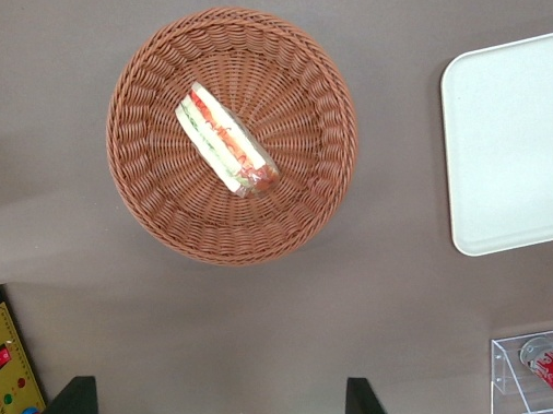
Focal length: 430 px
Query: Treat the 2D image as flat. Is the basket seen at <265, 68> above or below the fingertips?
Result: Above
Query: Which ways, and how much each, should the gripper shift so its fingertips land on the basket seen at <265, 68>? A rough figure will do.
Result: Right 2 cm, then up 21 cm, then forward 38 cm
